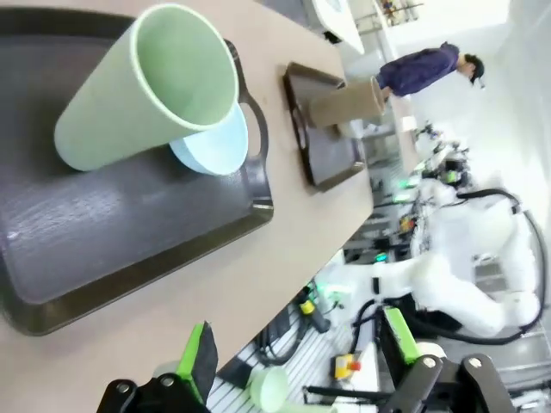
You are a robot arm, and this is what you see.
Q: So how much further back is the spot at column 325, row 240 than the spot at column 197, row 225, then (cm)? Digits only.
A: 31.7
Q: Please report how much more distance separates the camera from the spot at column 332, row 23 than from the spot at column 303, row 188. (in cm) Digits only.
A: 49.7
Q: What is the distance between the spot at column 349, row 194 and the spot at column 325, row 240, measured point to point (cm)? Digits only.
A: 23.6
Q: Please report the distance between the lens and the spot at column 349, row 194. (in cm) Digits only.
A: 87.2
